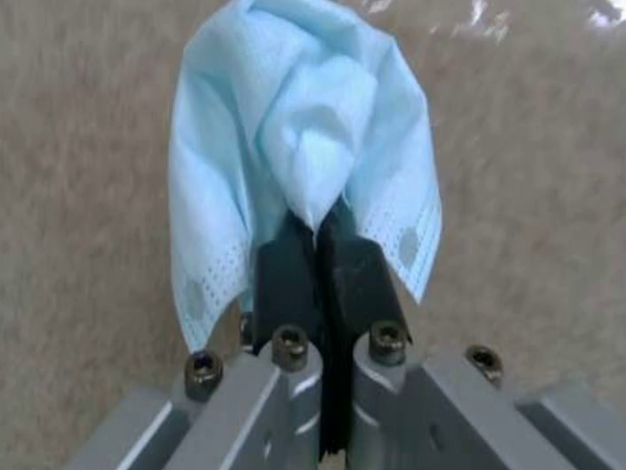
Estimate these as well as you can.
The blue mask at (296,127) lies at roughly 12.5cm from the camera.
In the real scene, point (525,124) and the blue mask at (296,127) are separated by 9.7cm, point to point.
Relative to the camera, point (525,124) sits at a depth of 17.2cm.
Looking through the camera, point (152,100) is about 16.4cm away.
The distance from the camera to point (524,336) exceeds that to point (338,184) by 3.2cm.
Between point (298,319) and point (3,336), the lens is nearest to point (298,319).
